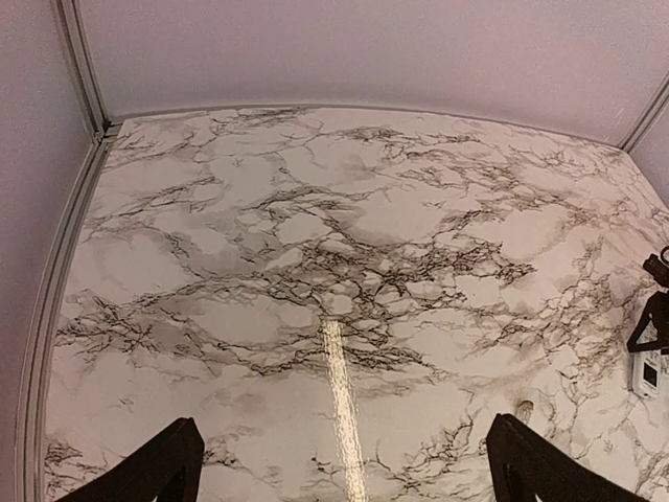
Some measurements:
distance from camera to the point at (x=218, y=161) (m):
0.425
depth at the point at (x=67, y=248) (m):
0.329
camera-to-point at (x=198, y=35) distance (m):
0.413
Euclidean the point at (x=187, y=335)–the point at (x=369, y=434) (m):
0.183
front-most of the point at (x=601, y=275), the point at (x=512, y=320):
point at (x=512, y=320)
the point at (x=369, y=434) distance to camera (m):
0.271
